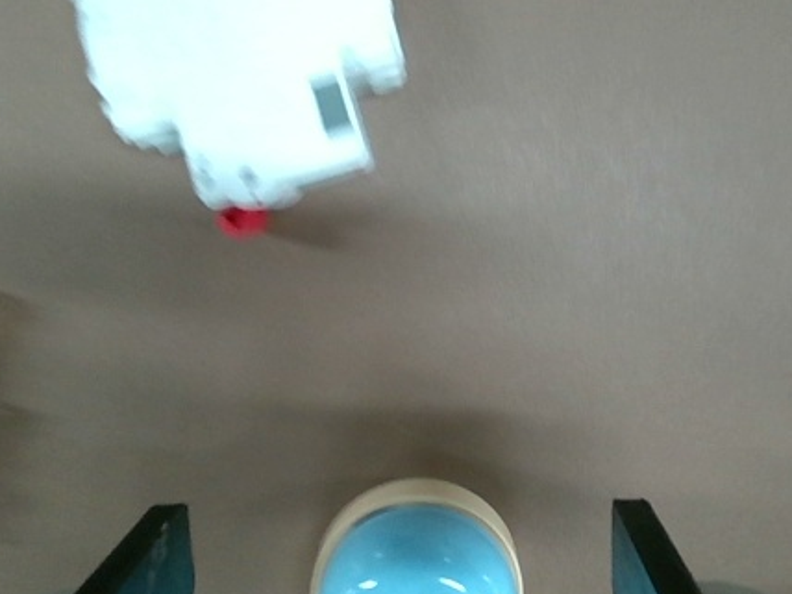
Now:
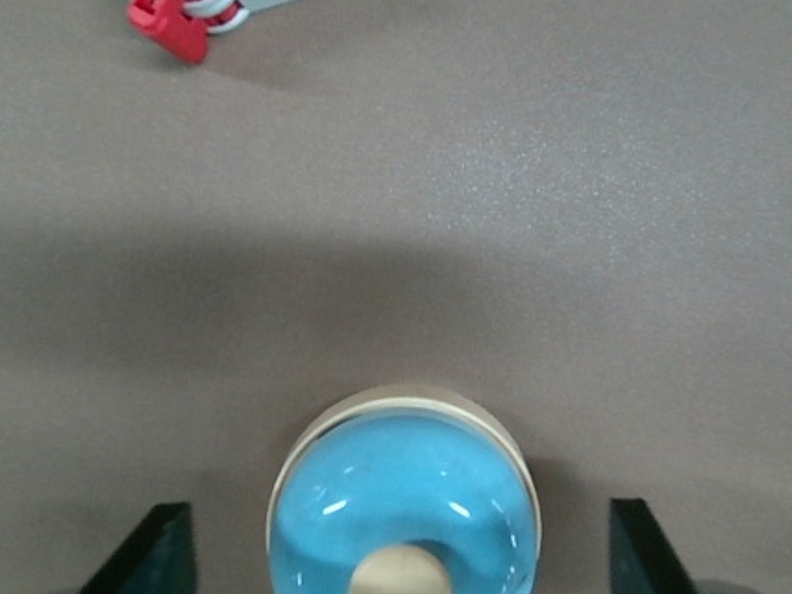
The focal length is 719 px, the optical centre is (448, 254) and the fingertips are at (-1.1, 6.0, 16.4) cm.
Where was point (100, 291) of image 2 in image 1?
[182, 405]
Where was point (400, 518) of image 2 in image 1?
out of view
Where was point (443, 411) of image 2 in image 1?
[448, 505]
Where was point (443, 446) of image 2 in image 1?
[447, 538]
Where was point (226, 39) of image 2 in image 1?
[286, 213]
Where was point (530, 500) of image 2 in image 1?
[513, 568]
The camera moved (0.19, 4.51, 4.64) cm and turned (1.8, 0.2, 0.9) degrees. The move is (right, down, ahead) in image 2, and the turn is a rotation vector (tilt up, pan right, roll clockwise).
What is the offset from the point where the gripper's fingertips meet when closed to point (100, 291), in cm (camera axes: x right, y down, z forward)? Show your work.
In image 1: (182, 405)
Lens distortion: small
Without the rotation = (182, 405) rotated by (-1.8, -0.2, -0.9) degrees = (180, 433)
Disparity in y = 433 - 291 = 142 px
Pixels from centre = 433 - 254 = 179 px
Depth = (focal length * move down - pixels from centre * move ahead) / disparity = (719 * 4.51 - 179 * 4.64) / 142 = (3242.69 - 830.56) / 142 = 2412.13 / 142 = 17.0 cm
Right of the camera = (x - centre x) * depth / focal length = (100 - 448) * 17.0 / 719 = -8.2 cm
Down from the camera = (y - centre y) * depth / focal length = (291 - 254) * 17.0 / 719 = 0.9 cm
Offset = (right, down, depth) - fingertips = (-8.2, 0.9, 17.0) - (-1.1, 6.0, 16.4) = (-7.1, -5.1, 0.6) cm
Would closing now pinch that exact spot? no
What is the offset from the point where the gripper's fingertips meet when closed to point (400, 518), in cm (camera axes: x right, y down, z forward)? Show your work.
In image 1: out of view, so can't triangulate
Estimated depth: about 13.9 cm
Right of the camera = (x - centre x) * depth / focal length = (400 - 448) * 13.9 / 719 = -0.9 cm
Down from the camera = (y - centre y) * depth / focal length = (518 - 254) * 13.9 / 719 = 5.1 cm
Offset = (right, down, depth) - fingertips = (-0.9, 5.1, 13.9) - (-1.1, 6.0, 16.4) = (0.2, -0.9, -2.5) cm
Would closing now pinch that exact spot? maybe
